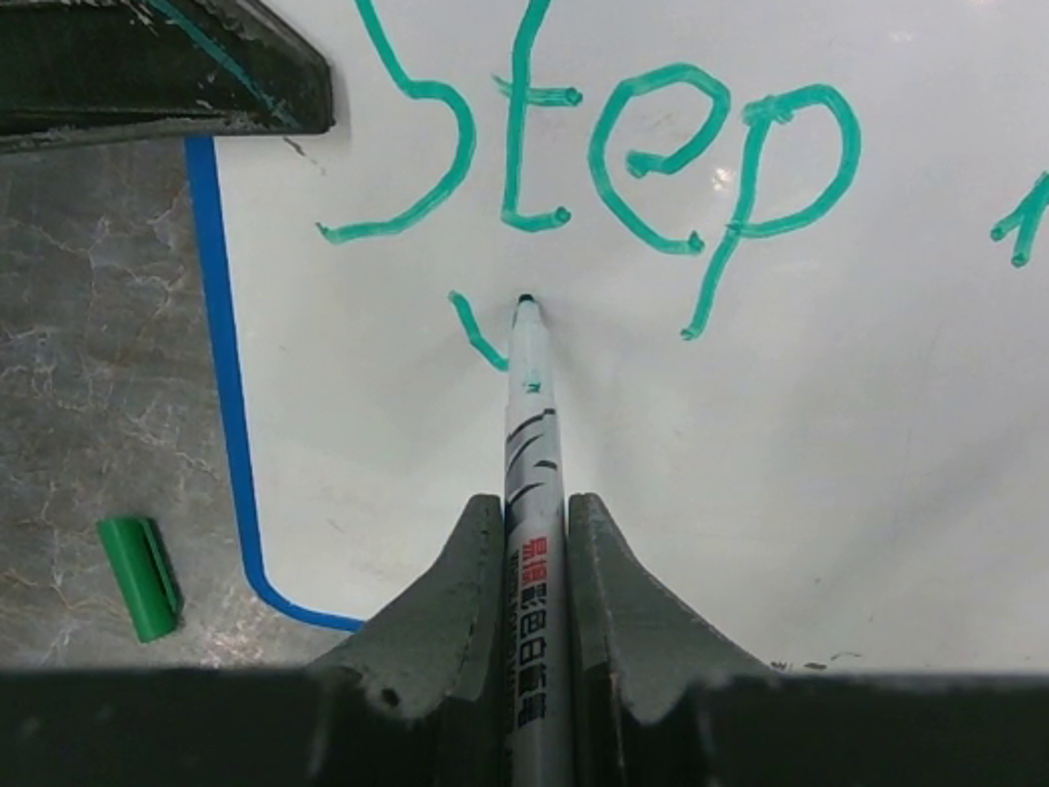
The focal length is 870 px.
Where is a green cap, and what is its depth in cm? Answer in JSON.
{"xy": [139, 575], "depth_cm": 27.6}
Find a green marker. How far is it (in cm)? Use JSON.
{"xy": [527, 401], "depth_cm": 15.9}
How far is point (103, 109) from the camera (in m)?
0.15
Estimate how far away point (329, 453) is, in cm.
21.7
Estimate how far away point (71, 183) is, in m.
0.30
